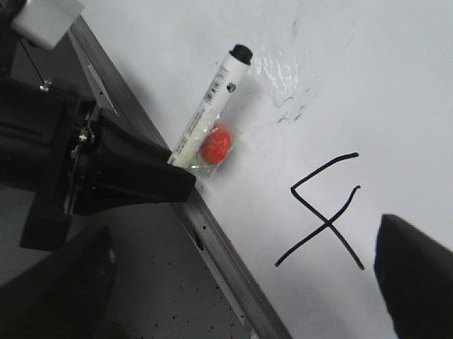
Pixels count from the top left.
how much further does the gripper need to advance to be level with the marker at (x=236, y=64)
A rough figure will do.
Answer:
In the pointing direction, the distance still to close between the jaws and the marker at (x=236, y=64) is 15 centimeters.
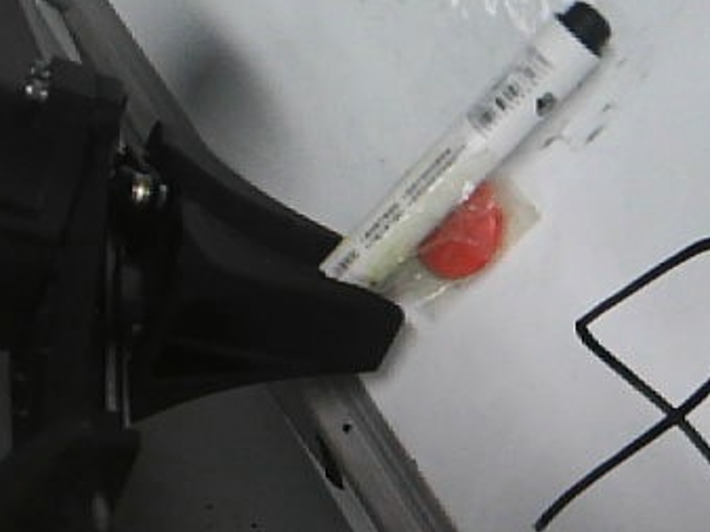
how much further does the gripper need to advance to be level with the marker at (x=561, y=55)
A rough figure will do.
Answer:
In the pointing direction, the distance still to close between the jaws and the marker at (x=561, y=55) is 16 centimeters.
